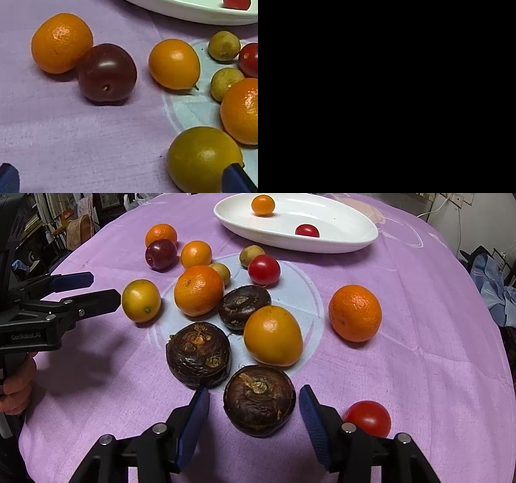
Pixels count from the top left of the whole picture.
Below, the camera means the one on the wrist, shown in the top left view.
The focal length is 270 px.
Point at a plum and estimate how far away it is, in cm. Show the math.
Position in the image: (106, 73)
Edges: (102, 43), (112, 104)
Apparent size = √((112 − 102)² + (104 − 43)²) = 62 px
Actual size ≈ 4.0 cm
Depth = focal length × actual size ÷ apparent size = 270 × 4.0 ÷ 62 = 17.4 cm
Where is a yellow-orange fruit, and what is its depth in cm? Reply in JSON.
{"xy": [202, 160], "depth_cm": 12.4}
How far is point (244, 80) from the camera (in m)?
0.16
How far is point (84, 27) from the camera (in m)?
0.18
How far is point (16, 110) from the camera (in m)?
0.17
